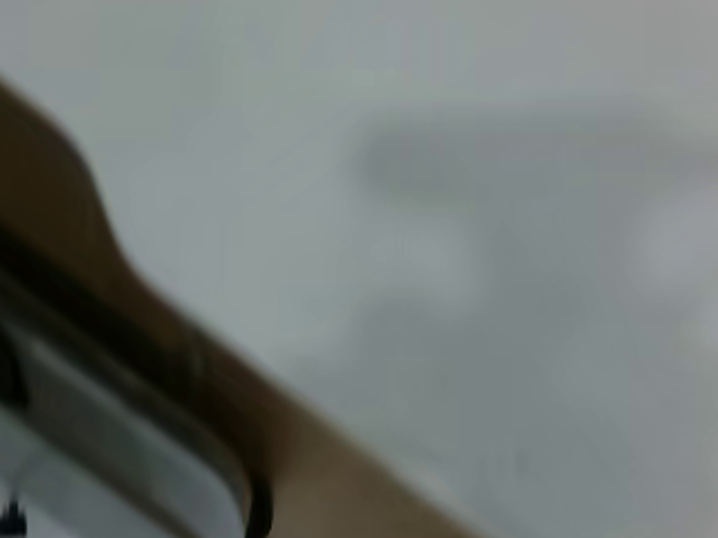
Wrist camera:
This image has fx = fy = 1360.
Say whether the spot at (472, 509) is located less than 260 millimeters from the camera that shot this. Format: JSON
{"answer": false}
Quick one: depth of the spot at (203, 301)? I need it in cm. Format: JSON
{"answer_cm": 48.2}
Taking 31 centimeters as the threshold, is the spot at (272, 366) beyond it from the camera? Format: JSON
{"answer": true}
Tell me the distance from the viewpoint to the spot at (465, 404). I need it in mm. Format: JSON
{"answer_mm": 484}
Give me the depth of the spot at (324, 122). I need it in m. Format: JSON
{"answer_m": 0.475}
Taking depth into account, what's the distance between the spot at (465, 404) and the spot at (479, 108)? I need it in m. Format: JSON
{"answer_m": 0.103}
